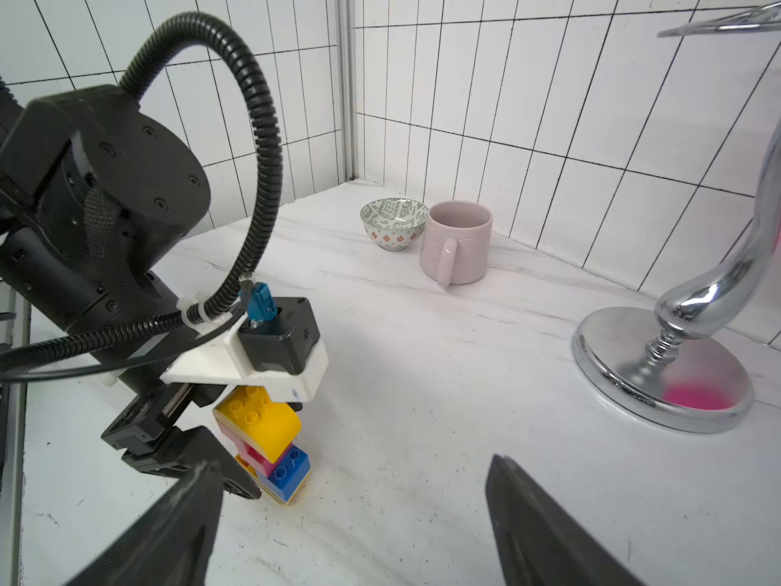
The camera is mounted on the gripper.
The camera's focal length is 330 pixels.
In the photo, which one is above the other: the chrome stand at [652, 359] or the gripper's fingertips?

The chrome stand at [652, 359]

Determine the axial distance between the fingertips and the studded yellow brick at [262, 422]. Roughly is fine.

Approx. 11cm

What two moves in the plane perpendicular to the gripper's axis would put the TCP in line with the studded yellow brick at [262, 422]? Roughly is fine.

6cm to the left and 9cm down

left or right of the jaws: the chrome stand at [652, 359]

Right

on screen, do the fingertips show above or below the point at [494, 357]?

Below

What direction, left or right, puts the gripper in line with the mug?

Right

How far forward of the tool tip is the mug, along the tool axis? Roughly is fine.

Approx. 36cm

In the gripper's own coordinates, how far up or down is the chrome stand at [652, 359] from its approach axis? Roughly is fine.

12cm down

